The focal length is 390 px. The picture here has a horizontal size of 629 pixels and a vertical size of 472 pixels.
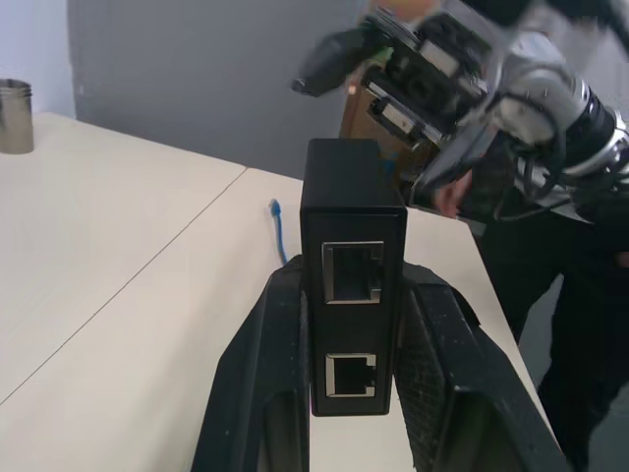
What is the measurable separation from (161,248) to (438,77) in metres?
0.329

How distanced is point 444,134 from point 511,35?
0.216ft

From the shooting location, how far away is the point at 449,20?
19.1cm

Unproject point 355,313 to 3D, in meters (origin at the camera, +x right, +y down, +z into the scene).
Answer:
(0.008, 0.016, 0.080)

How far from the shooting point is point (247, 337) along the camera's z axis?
6.6 cm

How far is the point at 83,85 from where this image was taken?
2.519ft

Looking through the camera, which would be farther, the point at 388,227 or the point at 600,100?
the point at 600,100

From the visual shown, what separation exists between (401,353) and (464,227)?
2.280 feet

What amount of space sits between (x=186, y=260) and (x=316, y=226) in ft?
1.182

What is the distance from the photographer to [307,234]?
0.075 m

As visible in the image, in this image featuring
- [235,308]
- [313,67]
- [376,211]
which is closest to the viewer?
[376,211]

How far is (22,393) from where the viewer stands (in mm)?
247

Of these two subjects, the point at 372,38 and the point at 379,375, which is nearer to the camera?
the point at 379,375

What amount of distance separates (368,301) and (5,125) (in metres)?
0.639

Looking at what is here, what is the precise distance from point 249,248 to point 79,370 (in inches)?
8.47

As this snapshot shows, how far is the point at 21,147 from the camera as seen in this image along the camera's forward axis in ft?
1.772

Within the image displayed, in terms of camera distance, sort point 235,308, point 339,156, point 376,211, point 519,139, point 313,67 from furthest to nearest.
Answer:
1. point 235,308
2. point 519,139
3. point 313,67
4. point 339,156
5. point 376,211

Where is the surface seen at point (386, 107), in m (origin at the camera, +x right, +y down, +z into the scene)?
(0.039, -0.070, 0.211)

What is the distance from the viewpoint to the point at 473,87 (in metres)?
0.197

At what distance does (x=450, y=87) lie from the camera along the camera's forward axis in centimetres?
19.7

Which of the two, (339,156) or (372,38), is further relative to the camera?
(372,38)

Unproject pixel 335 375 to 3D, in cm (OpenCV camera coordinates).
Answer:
(0.4, 3.1, 8.7)

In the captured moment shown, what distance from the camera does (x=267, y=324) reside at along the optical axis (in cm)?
6.8
